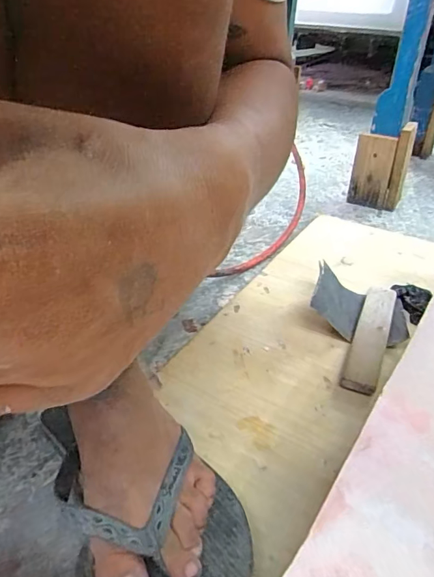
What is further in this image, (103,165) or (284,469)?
(284,469)

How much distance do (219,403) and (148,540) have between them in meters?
0.175

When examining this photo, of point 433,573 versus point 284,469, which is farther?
point 284,469

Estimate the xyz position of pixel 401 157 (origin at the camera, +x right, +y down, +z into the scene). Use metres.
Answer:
(0.388, -0.278, 0.897)

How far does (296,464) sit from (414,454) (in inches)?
6.42

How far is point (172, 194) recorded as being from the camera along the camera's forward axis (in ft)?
0.456

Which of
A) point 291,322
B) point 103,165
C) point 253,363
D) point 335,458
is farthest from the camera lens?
point 291,322

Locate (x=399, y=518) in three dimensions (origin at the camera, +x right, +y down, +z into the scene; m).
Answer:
(0.098, 0.124, 0.242)

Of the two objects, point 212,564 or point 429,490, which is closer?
point 429,490

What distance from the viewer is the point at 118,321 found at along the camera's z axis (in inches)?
5.27

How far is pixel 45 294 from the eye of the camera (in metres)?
0.112

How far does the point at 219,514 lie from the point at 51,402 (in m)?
0.262

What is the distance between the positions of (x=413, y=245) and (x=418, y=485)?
1.947 ft

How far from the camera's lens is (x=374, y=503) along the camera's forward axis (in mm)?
249

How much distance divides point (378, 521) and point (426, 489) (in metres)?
0.038

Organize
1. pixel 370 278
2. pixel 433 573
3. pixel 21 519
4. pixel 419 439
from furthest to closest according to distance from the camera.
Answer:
pixel 370 278, pixel 21 519, pixel 419 439, pixel 433 573

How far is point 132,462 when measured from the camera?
34.7 centimetres

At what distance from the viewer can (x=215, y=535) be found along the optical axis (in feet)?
1.134

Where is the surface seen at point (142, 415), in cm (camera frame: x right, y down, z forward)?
(-6.3, 10.8, 37.8)

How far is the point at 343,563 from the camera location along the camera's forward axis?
0.735ft

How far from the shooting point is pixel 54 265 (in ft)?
0.363

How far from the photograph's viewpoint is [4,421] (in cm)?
48.0

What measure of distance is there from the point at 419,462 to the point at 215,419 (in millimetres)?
228
